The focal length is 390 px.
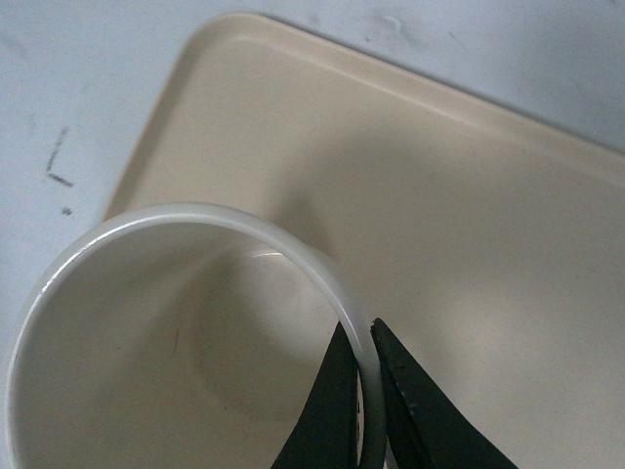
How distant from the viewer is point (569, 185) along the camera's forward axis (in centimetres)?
18.1

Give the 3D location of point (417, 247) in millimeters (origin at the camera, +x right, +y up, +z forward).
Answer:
(50, -4, 188)

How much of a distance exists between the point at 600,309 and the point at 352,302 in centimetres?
15.3

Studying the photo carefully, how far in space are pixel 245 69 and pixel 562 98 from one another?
0.16 meters

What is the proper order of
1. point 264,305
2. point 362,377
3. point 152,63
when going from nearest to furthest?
point 362,377 < point 264,305 < point 152,63

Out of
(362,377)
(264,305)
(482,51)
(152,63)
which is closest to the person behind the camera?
(362,377)

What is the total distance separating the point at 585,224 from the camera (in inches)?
7.04

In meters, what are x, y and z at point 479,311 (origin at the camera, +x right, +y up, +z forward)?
(0.078, -0.034, 0.182)

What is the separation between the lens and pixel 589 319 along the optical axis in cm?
17.5

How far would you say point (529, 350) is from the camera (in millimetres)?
178

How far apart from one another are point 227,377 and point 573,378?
6.10 inches

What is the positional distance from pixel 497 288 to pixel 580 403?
61mm

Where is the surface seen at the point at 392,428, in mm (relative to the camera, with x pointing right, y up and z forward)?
(16, -38, 77)

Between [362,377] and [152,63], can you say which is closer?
[362,377]

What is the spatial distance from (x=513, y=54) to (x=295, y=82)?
0.11 m

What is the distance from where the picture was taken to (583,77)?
187 mm

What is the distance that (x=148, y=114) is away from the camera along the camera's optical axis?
0.20 metres

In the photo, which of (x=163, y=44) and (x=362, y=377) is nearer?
(x=362, y=377)

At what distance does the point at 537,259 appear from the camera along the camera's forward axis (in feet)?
0.59

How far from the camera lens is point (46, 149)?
0.743 feet

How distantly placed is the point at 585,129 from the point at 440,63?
76mm

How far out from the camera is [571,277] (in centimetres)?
17.8
